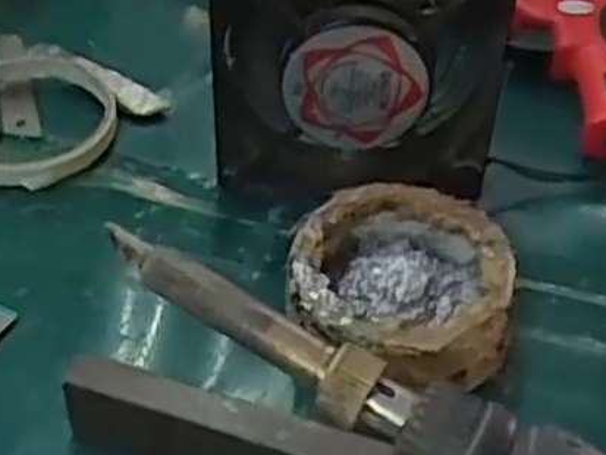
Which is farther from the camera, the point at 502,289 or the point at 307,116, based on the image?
the point at 307,116

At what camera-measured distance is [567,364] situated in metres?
0.386

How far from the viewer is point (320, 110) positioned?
0.423m

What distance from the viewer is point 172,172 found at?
463 millimetres

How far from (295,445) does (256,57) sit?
18.7cm

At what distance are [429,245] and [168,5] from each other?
0.800 ft

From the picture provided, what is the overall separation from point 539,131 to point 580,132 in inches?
0.80

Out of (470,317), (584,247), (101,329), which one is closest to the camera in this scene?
(470,317)

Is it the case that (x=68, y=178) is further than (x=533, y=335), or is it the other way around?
(x=68, y=178)

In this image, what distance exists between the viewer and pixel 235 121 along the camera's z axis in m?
0.436

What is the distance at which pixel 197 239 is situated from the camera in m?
0.431

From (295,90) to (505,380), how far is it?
0.146m

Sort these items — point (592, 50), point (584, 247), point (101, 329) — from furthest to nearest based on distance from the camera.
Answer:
point (592, 50), point (584, 247), point (101, 329)

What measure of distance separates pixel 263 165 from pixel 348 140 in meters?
0.041

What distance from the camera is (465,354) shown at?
0.355 m

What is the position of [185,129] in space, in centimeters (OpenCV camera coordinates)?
(-5.8, -4.8, 49.3)

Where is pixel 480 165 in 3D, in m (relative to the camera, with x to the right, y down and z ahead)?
(0.078, -0.027, 0.437)

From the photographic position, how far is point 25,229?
0.429m

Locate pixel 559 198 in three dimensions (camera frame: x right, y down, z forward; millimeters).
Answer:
(116, -13, 453)

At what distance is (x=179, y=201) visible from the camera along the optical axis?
45.0cm

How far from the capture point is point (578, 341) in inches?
15.52

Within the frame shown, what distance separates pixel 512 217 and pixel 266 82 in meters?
0.126

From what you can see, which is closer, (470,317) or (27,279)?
(470,317)
